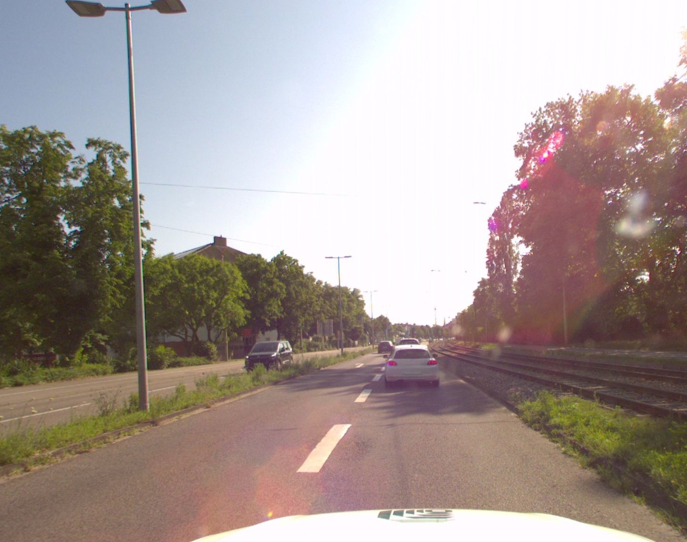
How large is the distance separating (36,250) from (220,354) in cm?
2714

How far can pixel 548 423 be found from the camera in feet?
22.1

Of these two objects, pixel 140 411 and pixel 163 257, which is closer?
pixel 140 411

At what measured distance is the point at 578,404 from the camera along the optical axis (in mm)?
7377

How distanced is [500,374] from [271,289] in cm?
4330

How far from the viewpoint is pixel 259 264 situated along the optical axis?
57276 mm

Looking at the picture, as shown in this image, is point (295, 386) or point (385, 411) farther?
point (295, 386)

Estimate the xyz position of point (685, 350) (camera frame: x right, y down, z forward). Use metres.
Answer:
(16.74, 3.72, 19.92)

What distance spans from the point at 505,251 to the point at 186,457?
69.8 meters

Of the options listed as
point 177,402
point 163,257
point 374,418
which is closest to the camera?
point 374,418

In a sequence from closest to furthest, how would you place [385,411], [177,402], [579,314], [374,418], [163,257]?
[374,418] < [385,411] < [177,402] < [163,257] < [579,314]

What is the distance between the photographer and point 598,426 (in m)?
5.76

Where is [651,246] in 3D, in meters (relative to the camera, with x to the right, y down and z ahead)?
(19.16, -1.57, 26.44)

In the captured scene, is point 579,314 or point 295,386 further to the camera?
point 579,314

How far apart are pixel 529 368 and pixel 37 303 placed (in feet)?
76.4

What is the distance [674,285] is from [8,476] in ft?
108

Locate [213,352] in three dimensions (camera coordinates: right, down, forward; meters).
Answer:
(-11.30, 7.37, 42.32)

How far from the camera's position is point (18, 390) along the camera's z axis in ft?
70.6

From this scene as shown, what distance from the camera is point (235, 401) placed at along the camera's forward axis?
1264cm

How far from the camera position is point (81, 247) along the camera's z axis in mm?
27380

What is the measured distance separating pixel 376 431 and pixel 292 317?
184 ft

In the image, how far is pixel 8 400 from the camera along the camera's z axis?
682 inches

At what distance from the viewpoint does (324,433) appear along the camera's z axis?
24.2 ft
